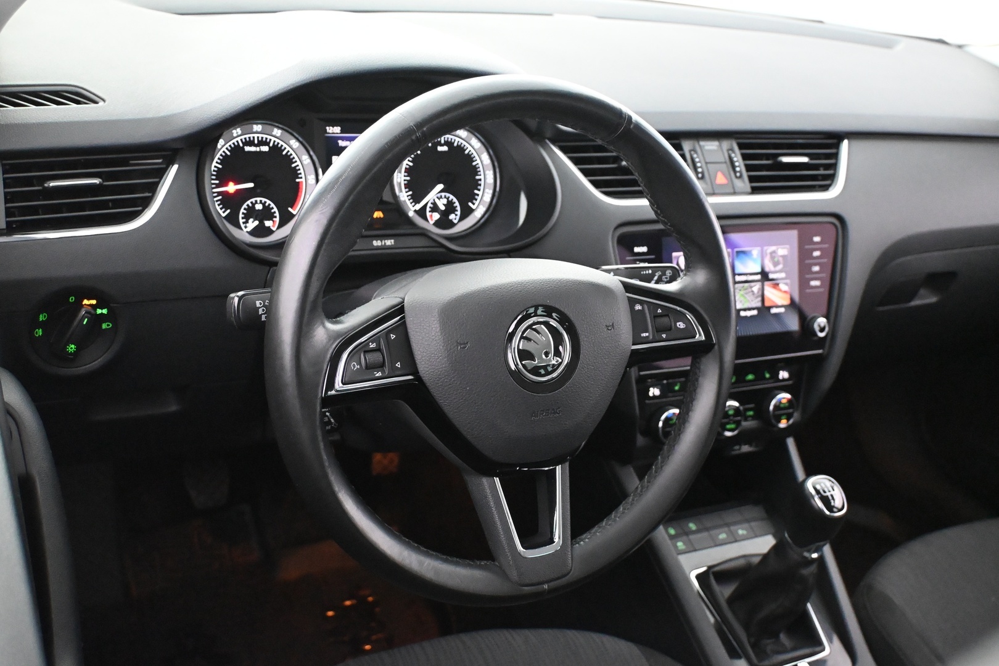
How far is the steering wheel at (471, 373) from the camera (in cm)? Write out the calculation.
Edge pixels: (498, 76), (498, 603)
Real span: about 37.2 cm
Span in pixels = 603 - 76 = 527 px
Focal length: about 1080 px
Depth = focal length * real span / span in pixels = 1080 * 37.2 / 527 = 76.2 cm
